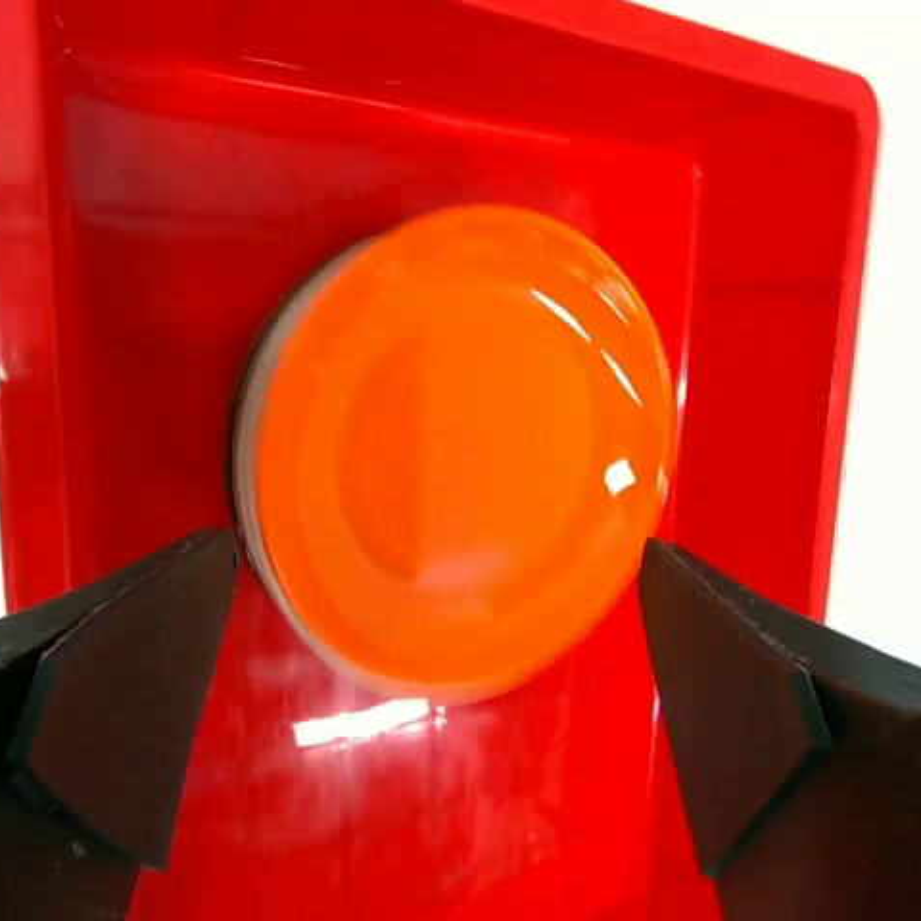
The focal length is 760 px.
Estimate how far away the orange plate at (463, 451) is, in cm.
25.3
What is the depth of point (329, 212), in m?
0.26
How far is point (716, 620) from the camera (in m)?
0.10
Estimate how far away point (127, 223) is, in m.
0.23
